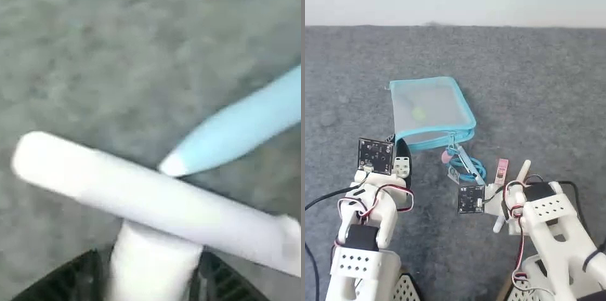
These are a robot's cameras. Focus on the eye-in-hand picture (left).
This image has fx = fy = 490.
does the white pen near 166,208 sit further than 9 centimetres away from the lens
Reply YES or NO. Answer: YES
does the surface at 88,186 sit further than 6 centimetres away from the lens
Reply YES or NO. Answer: YES
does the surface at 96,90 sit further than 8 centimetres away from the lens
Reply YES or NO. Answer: YES
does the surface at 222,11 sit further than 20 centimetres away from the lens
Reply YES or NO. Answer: NO
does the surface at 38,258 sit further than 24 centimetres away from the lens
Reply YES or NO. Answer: NO
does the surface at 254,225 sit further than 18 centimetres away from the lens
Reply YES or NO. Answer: NO
